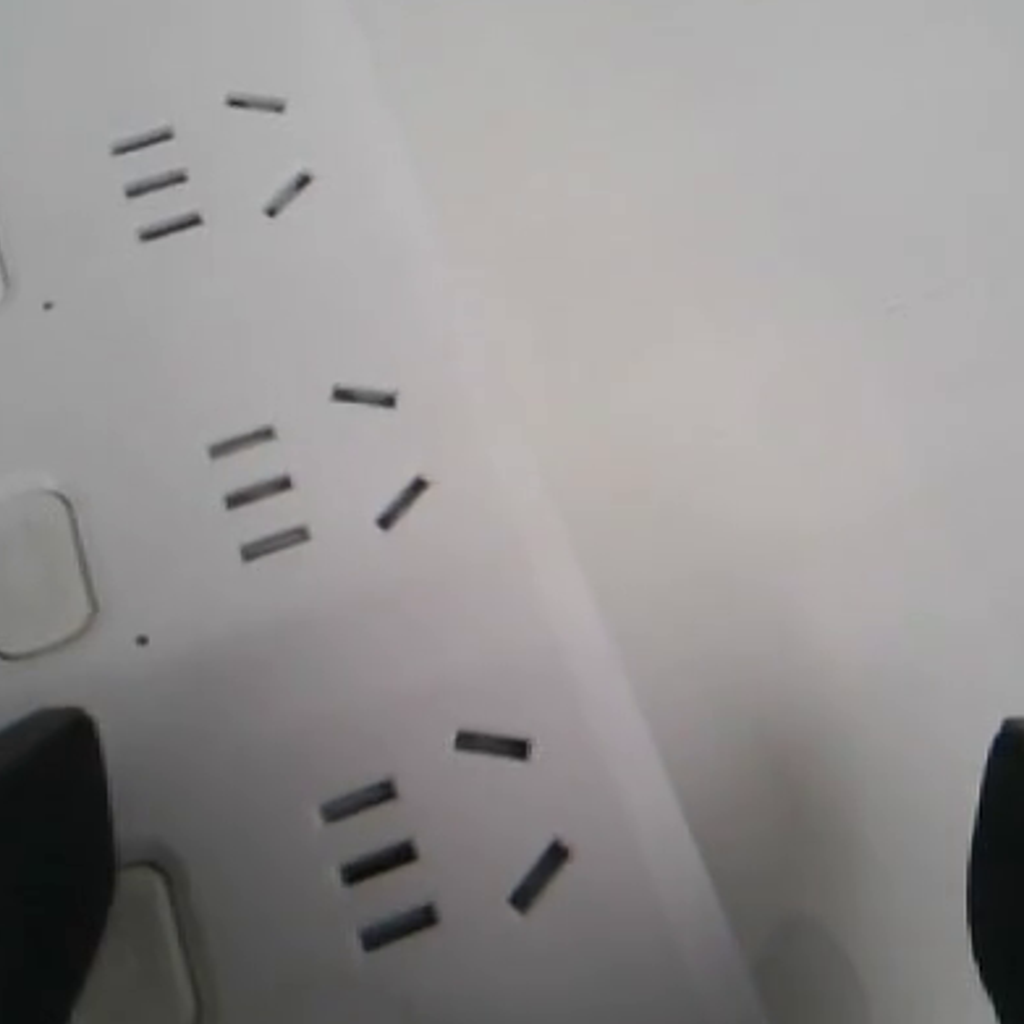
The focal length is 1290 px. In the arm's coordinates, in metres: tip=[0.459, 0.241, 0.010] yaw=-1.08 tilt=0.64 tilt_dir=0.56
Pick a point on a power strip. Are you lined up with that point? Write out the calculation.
Power strip: at (197, 491)
Going straight down, the gripper lands at: (541, 879)
Error right in the picture ~ -0.034 m
Error up in the picture ~ 0.036 m
Picture right, in the arm's axes = (cos(yaw), sin(yaw)) = (cos(-1.08), sin(-1.08)) = (0.471, -0.882)
Picture up, in the arm's axes = (-sin(yaw), cos(yaw)) = (0.882, 0.471)
Move = error right * picture right + error up * picture up = -0.034 * (0.471, -0.882) + 0.036 * (0.882, 0.471) = (0.016, 0.047) m
Goal = tip + move = (0.459, 0.241) + (0.016, 0.047) = (0.475, 0.288) m
Length of the move = sqrt(0.016**2 + 0.047**2) = 0.050 m
Lined up (within 0.02 m)? 0.050 >= 0.02, so no
